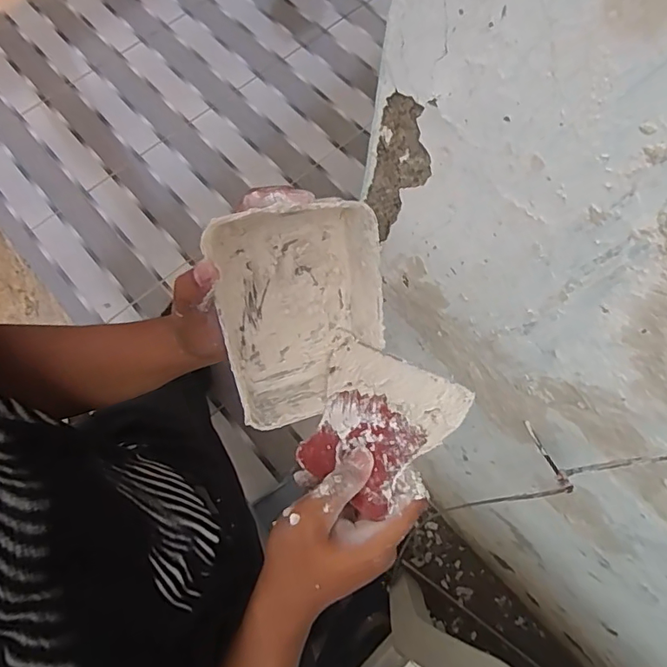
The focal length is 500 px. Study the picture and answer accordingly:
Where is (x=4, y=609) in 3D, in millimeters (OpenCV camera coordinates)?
(-158, 132, 236)

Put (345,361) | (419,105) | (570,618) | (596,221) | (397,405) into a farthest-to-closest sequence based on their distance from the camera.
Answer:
(570,618) → (345,361) → (397,405) → (419,105) → (596,221)

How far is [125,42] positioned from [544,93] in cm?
212.8

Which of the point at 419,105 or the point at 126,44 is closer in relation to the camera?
the point at 419,105

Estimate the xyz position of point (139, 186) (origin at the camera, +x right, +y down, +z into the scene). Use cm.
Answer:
(-66.1, -50.2, 164.6)

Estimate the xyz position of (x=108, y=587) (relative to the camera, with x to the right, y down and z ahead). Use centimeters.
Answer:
(-13.7, 15.4, 30.2)

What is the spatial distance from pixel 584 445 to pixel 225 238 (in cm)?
35.6

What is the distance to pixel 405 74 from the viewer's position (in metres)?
0.30

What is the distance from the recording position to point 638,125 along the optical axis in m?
0.22

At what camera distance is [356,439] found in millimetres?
367

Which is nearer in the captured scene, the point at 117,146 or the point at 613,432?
the point at 613,432

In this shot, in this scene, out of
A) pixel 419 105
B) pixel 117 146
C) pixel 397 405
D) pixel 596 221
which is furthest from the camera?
pixel 117 146

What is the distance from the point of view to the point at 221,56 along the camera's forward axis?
1828mm

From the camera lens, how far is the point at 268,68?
1.82 metres

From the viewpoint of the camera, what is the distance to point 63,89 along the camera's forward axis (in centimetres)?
176.9

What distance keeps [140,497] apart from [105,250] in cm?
139.3

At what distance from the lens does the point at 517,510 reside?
0.76 meters

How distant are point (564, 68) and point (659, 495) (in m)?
0.35

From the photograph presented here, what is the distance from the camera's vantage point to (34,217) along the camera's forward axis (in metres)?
1.59

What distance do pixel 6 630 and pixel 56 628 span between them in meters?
0.03

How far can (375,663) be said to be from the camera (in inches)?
34.94

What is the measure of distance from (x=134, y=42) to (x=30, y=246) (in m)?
0.92
